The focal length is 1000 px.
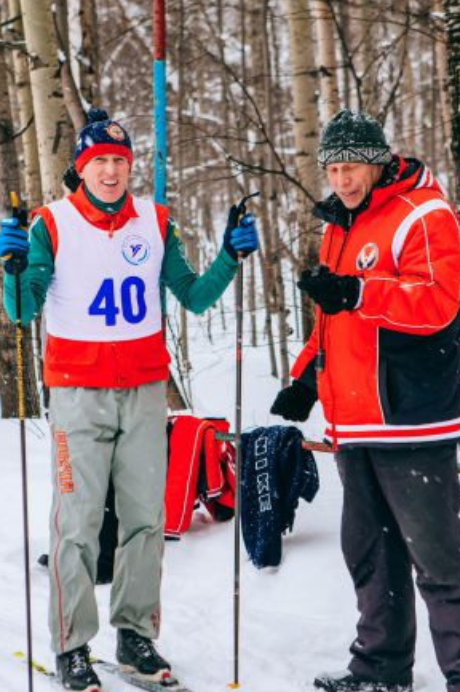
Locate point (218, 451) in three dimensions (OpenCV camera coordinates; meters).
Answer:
(-0.06, 0.57, 5.42)

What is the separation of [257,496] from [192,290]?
148 cm

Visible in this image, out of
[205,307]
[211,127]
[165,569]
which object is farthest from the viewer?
[211,127]

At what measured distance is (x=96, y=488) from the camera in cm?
371

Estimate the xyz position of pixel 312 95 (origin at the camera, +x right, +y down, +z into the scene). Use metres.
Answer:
(0.81, -2.48, 9.88)

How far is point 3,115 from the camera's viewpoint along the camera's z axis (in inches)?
382

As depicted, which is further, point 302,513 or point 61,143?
point 61,143

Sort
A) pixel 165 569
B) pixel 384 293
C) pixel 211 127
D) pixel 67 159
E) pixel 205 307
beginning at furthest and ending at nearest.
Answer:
pixel 211 127 > pixel 67 159 > pixel 165 569 > pixel 205 307 > pixel 384 293

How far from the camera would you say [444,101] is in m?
12.1

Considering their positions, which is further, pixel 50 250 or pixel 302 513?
pixel 302 513

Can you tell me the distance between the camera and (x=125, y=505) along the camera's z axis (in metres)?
3.83

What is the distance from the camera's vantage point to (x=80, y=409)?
368 cm

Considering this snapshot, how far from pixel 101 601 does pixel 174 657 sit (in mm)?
809

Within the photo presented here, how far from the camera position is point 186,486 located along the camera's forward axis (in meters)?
5.34

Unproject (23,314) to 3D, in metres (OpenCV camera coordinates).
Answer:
(-0.74, -0.11, 3.58)

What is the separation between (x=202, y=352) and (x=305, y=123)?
27.3 feet

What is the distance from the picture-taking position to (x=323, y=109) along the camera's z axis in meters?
10.3

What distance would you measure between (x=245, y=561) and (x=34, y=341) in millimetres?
6230

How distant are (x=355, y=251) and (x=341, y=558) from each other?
1.90m

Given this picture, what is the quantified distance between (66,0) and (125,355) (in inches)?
349

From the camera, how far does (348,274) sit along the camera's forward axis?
3488 millimetres

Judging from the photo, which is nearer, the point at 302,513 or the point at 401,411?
the point at 401,411

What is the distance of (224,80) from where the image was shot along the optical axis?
16.5 metres
